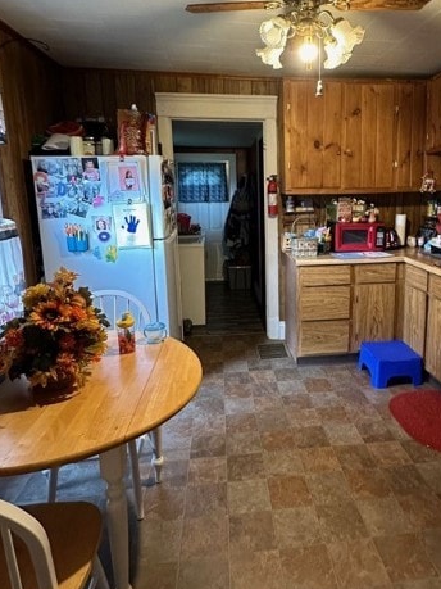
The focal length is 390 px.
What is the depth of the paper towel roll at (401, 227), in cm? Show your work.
Endpoints: (401, 213), (400, 245)
Actual size ~ 29.9 cm
Apparent size = sqrt((401 - 400)**2 + (245 - 213)**2) = 32 px
Distance from the camera = focal length * actual size / apparent size = 390 * 29.9 / 32 = 364.4 cm
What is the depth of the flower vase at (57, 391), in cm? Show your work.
Endpoints: (31, 396), (79, 387)
Actual size ~ 16.9 cm
Apparent size = sqrt((79 - 31)**2 + (396 - 387)**2) = 49 px
Distance from the camera = focal length * actual size / apparent size = 390 * 16.9 / 49 = 134.5 cm
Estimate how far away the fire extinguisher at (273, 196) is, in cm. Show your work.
Endpoints: (272, 175), (273, 217)
Actual size ~ 37.9 cm
Apparent size = sqrt((273 - 272)**2 + (217 - 175)**2) = 42 px
Distance from the camera = focal length * actual size / apparent size = 390 * 37.9 / 42 = 351.9 cm
